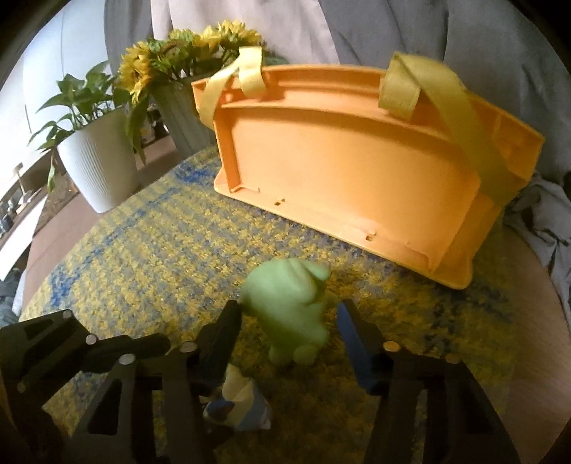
(1) Please report the distance between the lens and the point at (343, 348).
Solution: Around 12.6 cm
(2) how far apart the point at (172, 99) and the point at (210, 211)
Solution: Around 22.1 cm
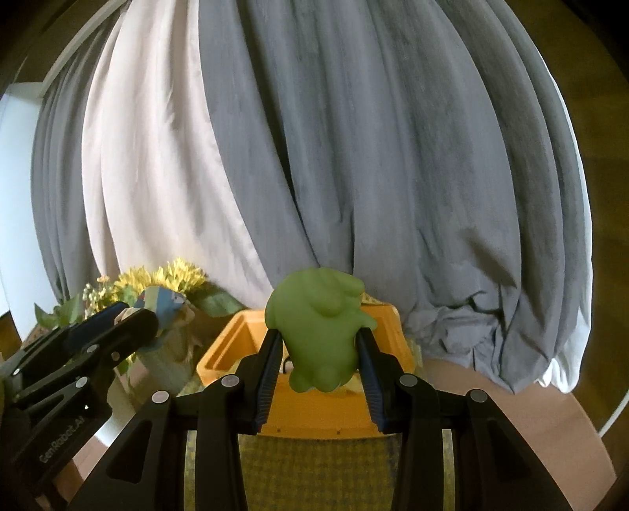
(3) Please report the distance between the lens and the point at (258, 247).
Solution: Around 49.6 cm
(4) how far apart the point at (257, 229) and the point at (425, 167)
Solution: Around 32.8 cm
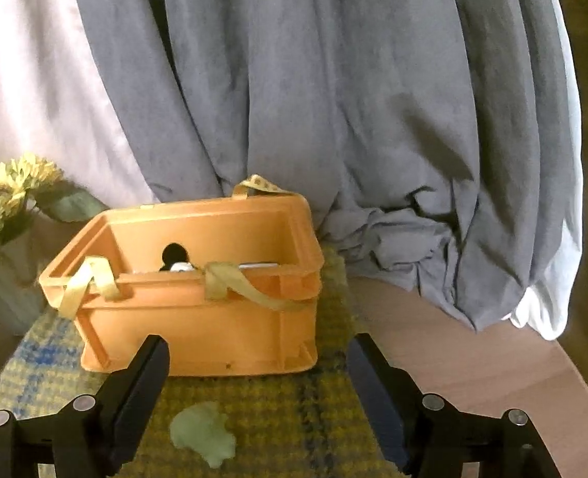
(5) Please report the distance between the lens and the point at (148, 88).
Solution: Around 34.9 cm
(6) how far apart the point at (296, 36) and the point at (76, 91)
Solution: Around 35.6 cm
